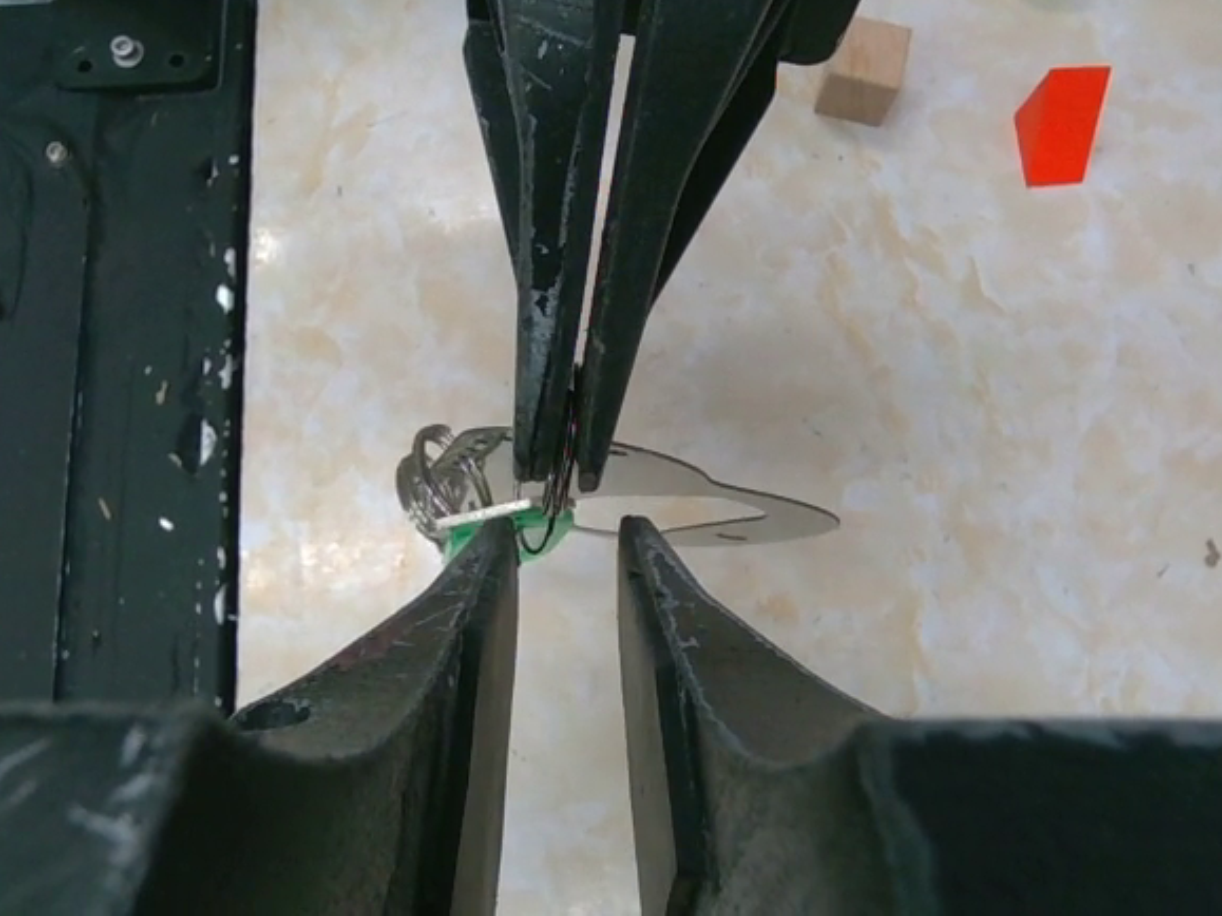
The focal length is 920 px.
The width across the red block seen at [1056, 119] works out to 3.1 cm.
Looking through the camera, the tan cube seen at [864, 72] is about 37.1 cm away.
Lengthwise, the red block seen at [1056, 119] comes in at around 4.7 cm.
